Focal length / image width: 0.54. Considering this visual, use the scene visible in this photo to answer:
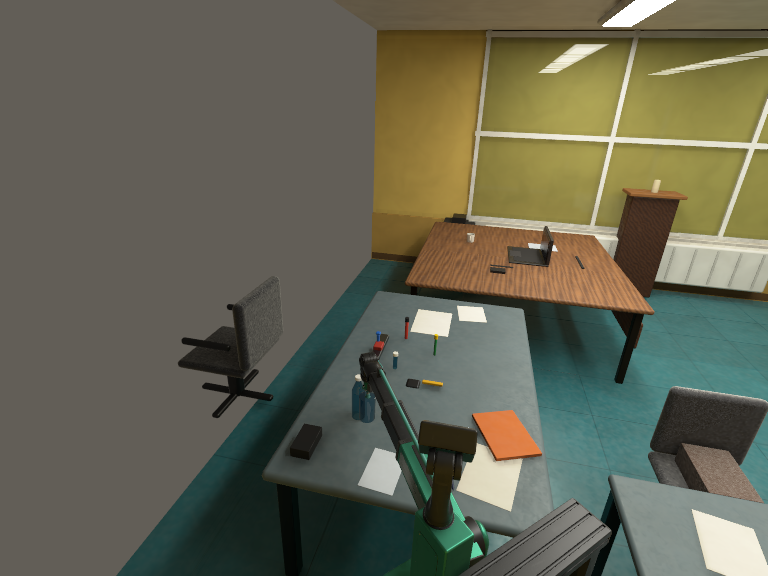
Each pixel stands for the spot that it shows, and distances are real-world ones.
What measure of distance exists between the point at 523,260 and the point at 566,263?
17.44 inches

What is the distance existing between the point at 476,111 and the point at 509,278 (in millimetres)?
2636

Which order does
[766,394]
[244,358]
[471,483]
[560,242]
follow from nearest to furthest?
[471,483] < [244,358] < [766,394] < [560,242]

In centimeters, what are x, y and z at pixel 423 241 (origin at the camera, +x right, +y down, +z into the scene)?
(57.2, -67.4, 610.8)

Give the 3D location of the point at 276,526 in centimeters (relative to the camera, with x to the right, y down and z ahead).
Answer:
(-59.4, 131.8, 233.0)

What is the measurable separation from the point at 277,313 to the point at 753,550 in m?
2.767

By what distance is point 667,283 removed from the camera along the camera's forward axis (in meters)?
5.555

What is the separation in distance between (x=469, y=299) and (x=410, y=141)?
2.283 m

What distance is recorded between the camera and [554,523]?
39.79 inches

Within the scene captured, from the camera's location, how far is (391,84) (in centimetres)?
545.9

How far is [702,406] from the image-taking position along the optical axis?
6.976 feet

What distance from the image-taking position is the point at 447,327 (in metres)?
2.982

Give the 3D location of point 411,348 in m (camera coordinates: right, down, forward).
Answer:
(0.177, 0.390, 2.716)

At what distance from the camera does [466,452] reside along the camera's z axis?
0.861 m

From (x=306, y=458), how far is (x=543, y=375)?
8.449ft

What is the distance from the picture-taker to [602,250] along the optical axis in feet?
15.381

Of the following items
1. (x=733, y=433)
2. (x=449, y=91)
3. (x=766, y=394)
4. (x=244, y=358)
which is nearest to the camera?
(x=733, y=433)

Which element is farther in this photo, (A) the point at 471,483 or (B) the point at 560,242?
(B) the point at 560,242

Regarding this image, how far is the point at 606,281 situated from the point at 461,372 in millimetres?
2142

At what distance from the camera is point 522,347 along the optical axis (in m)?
2.769

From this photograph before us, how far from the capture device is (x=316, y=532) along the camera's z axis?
2.305 metres

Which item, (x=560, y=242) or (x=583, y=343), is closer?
(x=583, y=343)

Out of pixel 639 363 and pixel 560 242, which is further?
pixel 560 242
